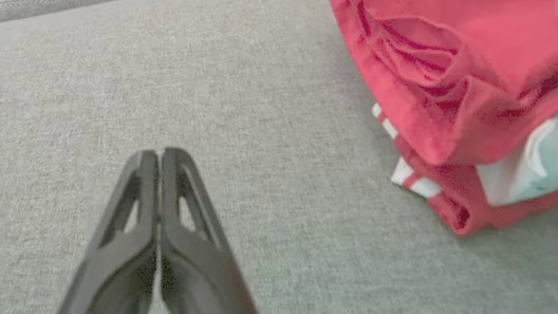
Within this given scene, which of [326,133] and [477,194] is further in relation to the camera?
[326,133]

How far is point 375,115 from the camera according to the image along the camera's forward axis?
0.24m

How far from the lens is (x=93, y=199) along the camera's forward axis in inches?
7.98

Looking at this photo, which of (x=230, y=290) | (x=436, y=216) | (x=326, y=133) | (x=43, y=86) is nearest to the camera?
(x=230, y=290)

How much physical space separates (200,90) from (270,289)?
0.388 ft

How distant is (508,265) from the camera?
0.18m

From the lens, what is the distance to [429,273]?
180mm

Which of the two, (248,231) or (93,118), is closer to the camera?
(248,231)

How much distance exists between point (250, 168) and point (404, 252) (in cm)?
6.4

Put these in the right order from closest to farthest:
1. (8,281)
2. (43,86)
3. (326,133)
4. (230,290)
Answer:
(230,290)
(8,281)
(326,133)
(43,86)

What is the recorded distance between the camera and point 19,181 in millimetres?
211

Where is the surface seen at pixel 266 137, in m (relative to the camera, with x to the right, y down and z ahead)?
(-0.006, -0.008, 0.227)

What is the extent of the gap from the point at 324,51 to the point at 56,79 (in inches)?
5.87

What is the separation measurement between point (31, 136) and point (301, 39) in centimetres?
15.4

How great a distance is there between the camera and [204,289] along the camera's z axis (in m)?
0.07

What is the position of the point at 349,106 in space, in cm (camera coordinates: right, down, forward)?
(3.0, -2.3, 24.4)

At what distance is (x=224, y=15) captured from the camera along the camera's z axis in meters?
0.33

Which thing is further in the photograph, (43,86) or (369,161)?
(43,86)

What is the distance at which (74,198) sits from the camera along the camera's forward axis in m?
0.20

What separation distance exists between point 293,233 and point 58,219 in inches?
3.57

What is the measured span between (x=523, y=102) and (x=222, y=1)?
8.96 inches

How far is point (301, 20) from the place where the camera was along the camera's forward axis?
12.45 inches

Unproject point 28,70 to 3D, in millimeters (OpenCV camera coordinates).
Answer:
(-150, -52, 289)
